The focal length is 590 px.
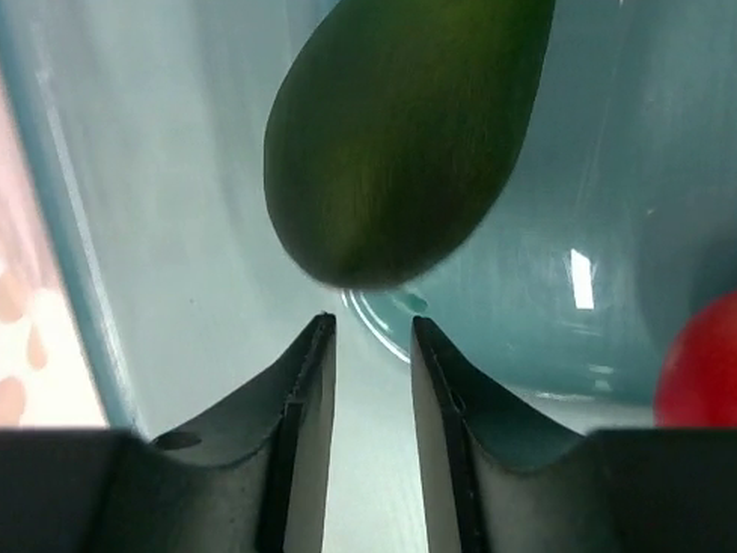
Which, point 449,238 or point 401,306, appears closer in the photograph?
point 449,238

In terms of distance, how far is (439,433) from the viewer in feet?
0.29

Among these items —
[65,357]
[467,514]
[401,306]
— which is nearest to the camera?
[467,514]

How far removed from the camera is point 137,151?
0.21m

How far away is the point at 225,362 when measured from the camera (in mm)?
248

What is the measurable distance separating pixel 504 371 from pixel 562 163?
0.08m

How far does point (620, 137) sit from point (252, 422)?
0.13 metres

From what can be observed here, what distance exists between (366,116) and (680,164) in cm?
9.7

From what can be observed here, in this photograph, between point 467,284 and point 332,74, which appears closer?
point 332,74

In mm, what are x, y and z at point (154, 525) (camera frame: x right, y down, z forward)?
(-15, 17, 41)

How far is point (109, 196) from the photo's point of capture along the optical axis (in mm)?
228

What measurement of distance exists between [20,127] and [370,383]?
0.551 ft

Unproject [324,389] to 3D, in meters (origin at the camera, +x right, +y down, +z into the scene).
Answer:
(-0.009, 0.023, 0.121)

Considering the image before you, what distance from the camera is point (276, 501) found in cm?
6.8

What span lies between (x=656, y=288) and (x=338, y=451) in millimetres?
143

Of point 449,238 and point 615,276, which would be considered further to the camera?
point 615,276

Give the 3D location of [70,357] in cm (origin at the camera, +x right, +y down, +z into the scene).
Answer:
(-13.9, 3.8, 27.7)

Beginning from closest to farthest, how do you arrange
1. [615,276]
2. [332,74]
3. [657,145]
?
[332,74]
[657,145]
[615,276]

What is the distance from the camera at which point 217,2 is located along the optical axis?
182 millimetres

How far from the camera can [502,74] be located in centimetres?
12.5

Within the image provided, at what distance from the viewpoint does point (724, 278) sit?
0.17 metres

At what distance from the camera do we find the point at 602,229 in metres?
0.18

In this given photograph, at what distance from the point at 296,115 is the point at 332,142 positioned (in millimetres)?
14
